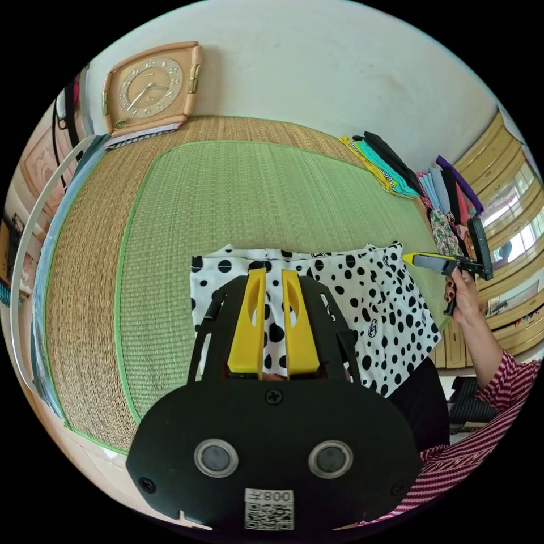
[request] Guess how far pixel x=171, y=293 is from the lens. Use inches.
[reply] approximately 10.1 in
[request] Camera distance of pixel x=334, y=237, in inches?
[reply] approximately 15.7 in
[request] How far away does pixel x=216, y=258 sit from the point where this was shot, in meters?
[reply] approximately 0.269 m
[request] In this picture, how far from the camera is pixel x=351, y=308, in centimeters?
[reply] approximately 32.6 cm
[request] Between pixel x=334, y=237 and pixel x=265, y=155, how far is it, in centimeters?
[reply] approximately 36.1 cm
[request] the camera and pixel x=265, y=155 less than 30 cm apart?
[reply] no
